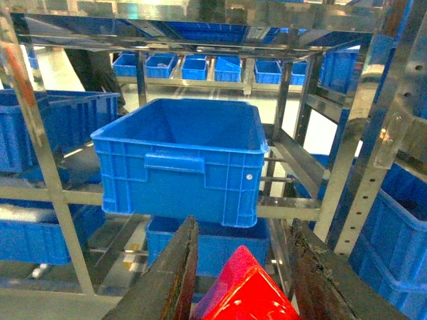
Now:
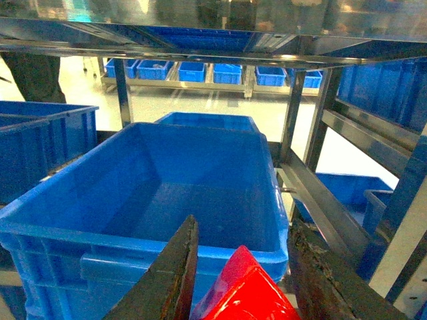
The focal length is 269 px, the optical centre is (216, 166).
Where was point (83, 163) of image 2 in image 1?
[130, 116]
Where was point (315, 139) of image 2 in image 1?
[301, 121]
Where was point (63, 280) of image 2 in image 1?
[129, 175]
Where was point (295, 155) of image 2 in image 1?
[285, 132]
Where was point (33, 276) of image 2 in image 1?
[112, 172]
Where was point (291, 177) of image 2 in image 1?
[281, 150]
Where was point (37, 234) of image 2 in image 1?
[120, 140]
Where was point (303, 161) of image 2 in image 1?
[292, 139]
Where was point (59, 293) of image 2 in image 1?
[127, 184]
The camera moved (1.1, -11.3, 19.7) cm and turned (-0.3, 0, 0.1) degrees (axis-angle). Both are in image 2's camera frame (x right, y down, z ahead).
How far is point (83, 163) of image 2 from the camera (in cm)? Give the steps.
In image 1: (130, 116)
Lens distortion: small
With the camera's turn undone = (130, 116) rotated by (0.3, 0, -0.1) degrees = (130, 115)
Parallax in y = 115 - 163 = -48 px
Pixels from centre = 115 - 166 = -51 px
Depth = (focal length · move down - pixels from centre · move ahead) / parallax = (269 · (-11.3) - (-51) · 19.7) / (-48) = (-3039.7 - (-1004.7)) / (-48) = -2035 / (-48) = 42.4 cm
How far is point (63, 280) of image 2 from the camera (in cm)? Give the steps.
In image 1: (129, 175)
Lens distortion: small
With the camera's turn undone = (129, 175) rotated by (0.3, 0, -0.1) degrees = (129, 174)
Parallax in y = 174 - 280 = -106 px
Pixels from centre = 174 - 166 = 8 px
Depth = (focal length · move down - pixels from centre · move ahead) / parallax = (269 · (-11.3) - 8 · 19.7) / (-106) = (-3039.7 - 157.6) / (-106) = -3197.3 / (-106) = 30.2 cm
